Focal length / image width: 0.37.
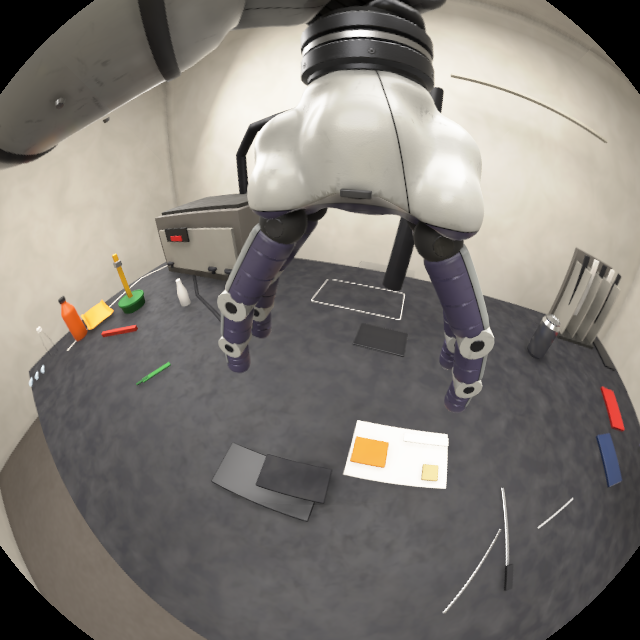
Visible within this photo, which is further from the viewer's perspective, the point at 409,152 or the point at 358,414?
the point at 358,414

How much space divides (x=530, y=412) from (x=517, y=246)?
147.4 cm

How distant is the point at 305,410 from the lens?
0.43m

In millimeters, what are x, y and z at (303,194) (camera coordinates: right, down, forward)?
(-9, -66, 112)

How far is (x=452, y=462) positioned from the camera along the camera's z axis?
320 mm

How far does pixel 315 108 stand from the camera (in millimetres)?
87

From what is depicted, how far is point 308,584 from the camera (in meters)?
0.18

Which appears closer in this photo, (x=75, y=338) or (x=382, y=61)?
(x=382, y=61)

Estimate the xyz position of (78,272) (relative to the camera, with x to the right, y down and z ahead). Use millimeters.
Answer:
(-2148, -422, 1276)

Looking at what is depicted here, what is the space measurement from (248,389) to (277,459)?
176mm

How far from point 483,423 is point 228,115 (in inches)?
98.01

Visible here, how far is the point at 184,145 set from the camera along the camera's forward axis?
5.467 feet

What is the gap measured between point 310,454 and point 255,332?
0.23 metres

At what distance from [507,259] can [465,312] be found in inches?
71.15

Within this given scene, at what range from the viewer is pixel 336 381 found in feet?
1.59

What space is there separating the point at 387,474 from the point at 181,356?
542 mm

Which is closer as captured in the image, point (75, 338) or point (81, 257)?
point (75, 338)

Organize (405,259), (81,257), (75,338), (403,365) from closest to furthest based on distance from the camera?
1. (405,259)
2. (403,365)
3. (75,338)
4. (81,257)

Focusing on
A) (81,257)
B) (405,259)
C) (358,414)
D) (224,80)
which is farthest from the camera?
(81,257)

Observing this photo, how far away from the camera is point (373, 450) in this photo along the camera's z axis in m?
0.35

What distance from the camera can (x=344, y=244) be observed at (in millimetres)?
1795

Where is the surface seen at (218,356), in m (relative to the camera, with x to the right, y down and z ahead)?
(-0.250, 0.090, 0.540)

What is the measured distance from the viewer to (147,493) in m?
0.26
